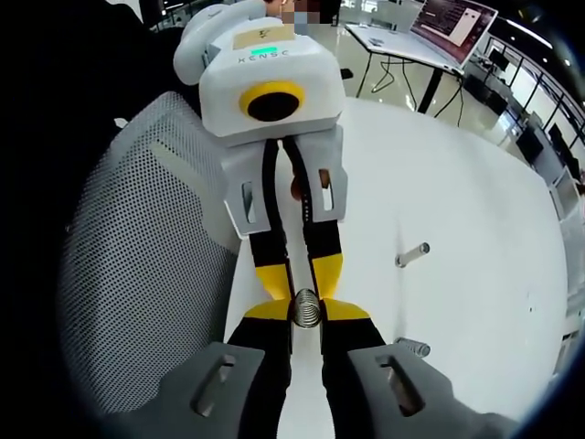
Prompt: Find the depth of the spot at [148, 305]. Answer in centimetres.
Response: 13.1 cm

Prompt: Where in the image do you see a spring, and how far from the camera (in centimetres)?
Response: [307, 309], 10.9 cm

